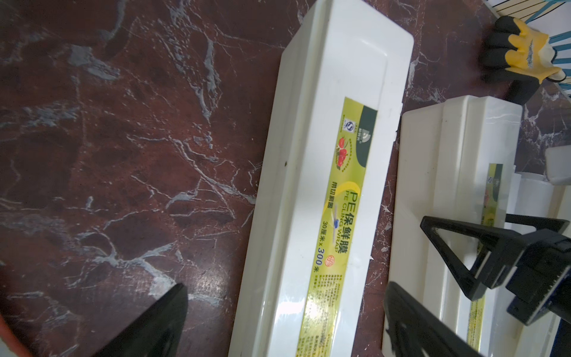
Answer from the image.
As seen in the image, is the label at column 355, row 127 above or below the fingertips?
above
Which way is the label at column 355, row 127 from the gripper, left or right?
right
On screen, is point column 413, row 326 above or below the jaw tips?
below
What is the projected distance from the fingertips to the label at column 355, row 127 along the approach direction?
around 0.075 meters
